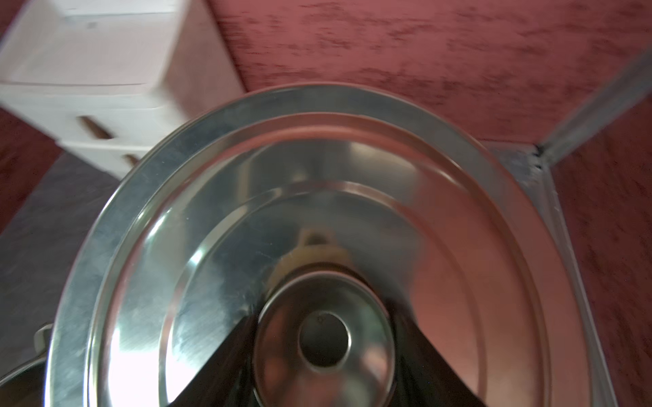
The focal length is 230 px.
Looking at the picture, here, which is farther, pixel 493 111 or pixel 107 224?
pixel 493 111

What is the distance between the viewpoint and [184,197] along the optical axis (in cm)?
10.7

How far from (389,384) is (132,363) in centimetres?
10.4

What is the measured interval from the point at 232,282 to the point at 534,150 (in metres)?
0.65

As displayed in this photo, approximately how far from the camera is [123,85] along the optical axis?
0.29m

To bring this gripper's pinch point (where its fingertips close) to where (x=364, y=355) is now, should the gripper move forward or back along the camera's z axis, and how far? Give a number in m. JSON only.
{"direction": "back", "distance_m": 0.025}

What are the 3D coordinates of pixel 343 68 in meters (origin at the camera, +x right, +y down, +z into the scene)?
(0.039, -0.229, 0.423)

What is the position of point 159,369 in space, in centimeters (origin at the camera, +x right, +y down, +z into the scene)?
(-6.8, 6.5, 9.4)

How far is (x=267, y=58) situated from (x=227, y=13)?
0.284ft

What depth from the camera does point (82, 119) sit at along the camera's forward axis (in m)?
0.31

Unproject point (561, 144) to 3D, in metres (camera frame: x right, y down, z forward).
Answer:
(0.488, -0.105, 0.463)

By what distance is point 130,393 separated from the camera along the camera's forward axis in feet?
0.30

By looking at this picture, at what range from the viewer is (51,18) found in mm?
365

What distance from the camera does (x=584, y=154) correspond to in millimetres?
430

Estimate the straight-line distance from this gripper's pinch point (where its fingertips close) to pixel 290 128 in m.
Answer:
0.09

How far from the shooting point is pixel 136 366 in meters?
0.10

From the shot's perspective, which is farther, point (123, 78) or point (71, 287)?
point (123, 78)

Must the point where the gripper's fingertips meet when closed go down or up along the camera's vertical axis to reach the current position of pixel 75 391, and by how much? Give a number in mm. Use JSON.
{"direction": "down", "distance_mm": 20}

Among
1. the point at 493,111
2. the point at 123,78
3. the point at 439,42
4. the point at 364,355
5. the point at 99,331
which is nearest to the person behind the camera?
the point at 364,355

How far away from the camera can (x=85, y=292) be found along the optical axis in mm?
98

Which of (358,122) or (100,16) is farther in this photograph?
(100,16)

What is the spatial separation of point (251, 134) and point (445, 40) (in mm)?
395

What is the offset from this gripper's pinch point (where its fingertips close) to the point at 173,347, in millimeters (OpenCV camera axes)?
(-63, 7, 1)

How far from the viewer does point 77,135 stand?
351 millimetres

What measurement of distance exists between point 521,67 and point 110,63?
0.63m

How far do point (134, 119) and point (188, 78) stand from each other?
8.6 centimetres

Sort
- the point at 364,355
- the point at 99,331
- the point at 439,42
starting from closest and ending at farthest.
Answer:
the point at 364,355
the point at 99,331
the point at 439,42
